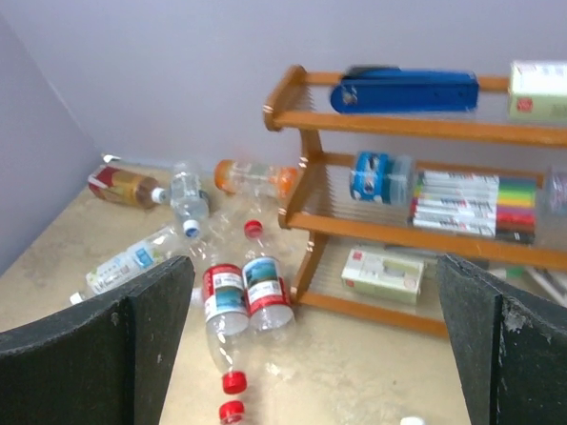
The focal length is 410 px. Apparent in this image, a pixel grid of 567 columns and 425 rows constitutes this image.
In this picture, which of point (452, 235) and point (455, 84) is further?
point (452, 235)

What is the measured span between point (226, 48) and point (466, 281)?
2.068ft

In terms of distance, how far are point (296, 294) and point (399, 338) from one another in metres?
0.162

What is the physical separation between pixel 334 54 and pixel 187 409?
0.540m

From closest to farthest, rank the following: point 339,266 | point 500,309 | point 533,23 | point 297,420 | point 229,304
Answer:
point 500,309 → point 533,23 → point 297,420 → point 229,304 → point 339,266

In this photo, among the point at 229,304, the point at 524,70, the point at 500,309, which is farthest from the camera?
the point at 229,304

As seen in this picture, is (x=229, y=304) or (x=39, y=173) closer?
(x=229, y=304)

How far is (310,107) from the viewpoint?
51.5 cm

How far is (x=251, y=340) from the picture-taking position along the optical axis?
0.603m

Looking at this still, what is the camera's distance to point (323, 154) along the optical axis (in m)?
0.599

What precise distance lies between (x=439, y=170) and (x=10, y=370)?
1.769 feet

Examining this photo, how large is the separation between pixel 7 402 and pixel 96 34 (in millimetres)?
836

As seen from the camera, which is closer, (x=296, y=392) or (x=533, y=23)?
(x=533, y=23)

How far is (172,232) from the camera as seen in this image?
73.5 centimetres

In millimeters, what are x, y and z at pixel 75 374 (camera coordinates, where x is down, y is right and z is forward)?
(31, -40, 81)

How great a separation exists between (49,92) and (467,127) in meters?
0.899

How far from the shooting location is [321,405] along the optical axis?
53.3cm

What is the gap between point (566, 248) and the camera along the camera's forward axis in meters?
0.424

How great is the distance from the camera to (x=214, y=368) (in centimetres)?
60.7

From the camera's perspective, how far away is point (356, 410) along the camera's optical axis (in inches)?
20.39

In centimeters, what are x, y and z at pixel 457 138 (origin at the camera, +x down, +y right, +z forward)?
(-7.2, 17.1, 39.0)

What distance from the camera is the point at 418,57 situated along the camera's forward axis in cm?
53.6

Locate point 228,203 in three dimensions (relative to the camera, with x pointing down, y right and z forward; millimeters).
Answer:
(-17, -106, 818)
